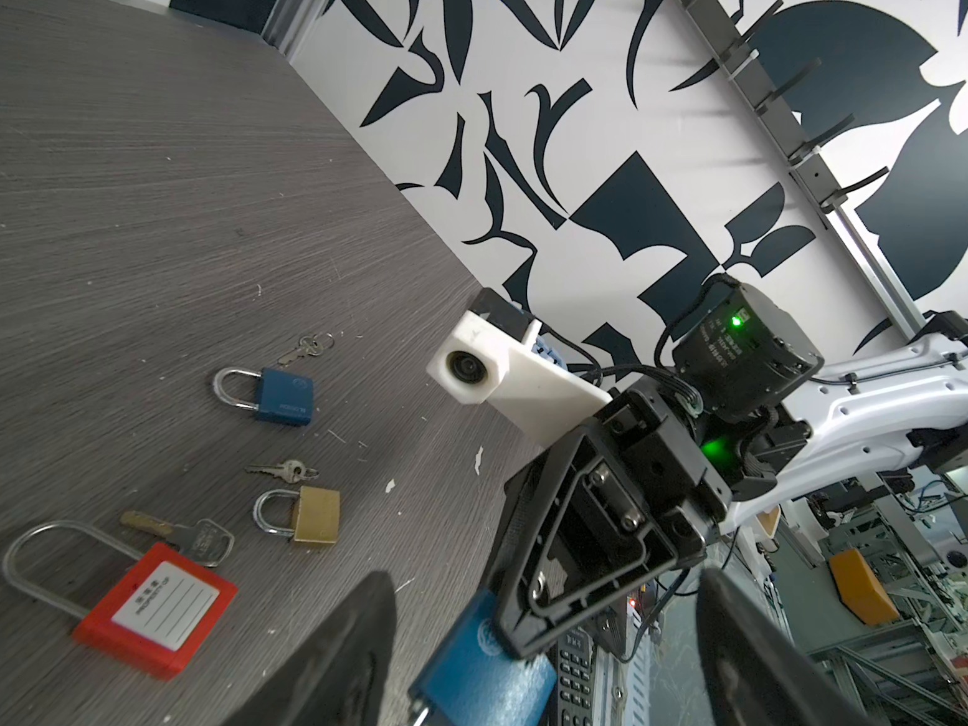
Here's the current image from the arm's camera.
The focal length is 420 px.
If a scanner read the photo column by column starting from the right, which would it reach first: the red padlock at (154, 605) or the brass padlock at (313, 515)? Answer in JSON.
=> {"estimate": "the brass padlock"}
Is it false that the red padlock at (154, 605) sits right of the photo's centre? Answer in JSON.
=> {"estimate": "yes"}
